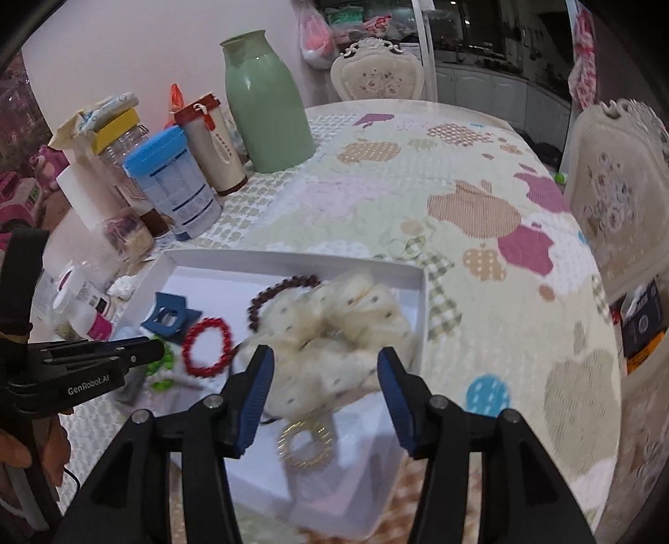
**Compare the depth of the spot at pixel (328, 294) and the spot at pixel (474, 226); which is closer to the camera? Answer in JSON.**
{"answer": "spot at pixel (328, 294)"}

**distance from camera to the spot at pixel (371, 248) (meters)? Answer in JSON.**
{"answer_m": 0.270}

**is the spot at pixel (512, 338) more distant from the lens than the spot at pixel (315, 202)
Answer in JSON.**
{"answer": false}

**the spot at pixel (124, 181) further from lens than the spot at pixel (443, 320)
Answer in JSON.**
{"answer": true}

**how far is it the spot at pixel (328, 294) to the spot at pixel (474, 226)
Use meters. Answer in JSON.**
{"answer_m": 0.199}

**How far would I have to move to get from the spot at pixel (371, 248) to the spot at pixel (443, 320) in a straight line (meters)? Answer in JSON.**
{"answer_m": 0.111}

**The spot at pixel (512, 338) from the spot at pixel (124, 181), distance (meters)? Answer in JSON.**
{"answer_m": 0.587}

